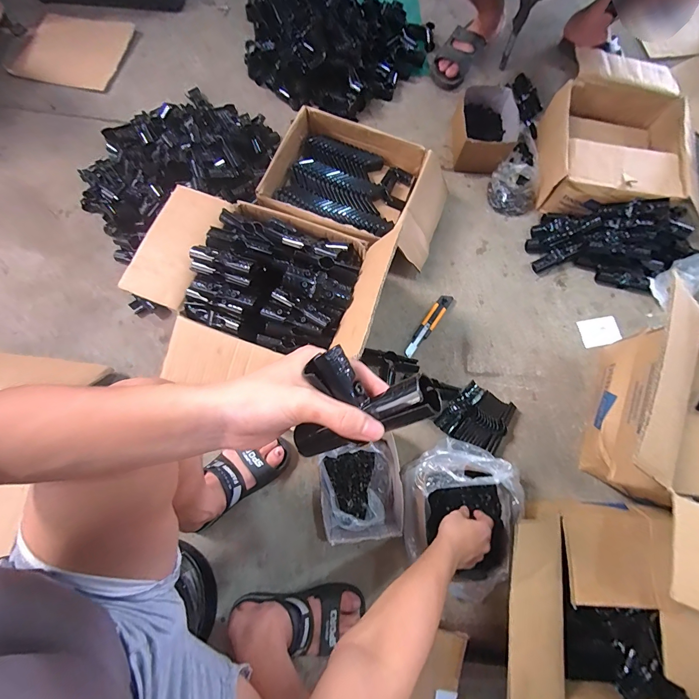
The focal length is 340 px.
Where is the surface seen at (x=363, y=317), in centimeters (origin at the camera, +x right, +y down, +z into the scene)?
(2.4, -5.5, 57.8)

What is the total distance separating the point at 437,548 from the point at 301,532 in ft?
0.996

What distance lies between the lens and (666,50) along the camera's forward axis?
1066 millimetres

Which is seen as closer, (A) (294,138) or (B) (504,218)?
(A) (294,138)

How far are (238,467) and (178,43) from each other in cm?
121.3

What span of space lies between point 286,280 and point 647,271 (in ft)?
2.860

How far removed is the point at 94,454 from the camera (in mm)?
267

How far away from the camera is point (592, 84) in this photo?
0.863 m

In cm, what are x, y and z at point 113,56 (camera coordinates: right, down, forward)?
(-68.2, -84.8, 98.3)

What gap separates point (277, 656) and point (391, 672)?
274 mm

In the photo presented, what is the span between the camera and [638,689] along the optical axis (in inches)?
20.83

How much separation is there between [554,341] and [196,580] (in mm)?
935

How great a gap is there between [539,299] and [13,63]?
160.8 centimetres

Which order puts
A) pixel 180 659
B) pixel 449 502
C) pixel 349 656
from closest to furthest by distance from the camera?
pixel 349 656 < pixel 180 659 < pixel 449 502

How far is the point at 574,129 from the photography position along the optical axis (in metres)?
0.952

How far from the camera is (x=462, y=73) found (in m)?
1.006

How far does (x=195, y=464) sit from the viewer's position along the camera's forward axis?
0.436 meters

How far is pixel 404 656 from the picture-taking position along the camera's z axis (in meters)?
0.354

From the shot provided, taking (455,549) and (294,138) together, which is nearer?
(455,549)

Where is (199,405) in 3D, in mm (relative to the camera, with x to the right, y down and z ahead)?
(-112, 42, 255)

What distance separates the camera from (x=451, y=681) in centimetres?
60.2

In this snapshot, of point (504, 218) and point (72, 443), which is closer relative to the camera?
point (72, 443)

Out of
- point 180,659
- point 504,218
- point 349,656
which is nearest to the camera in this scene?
point 349,656
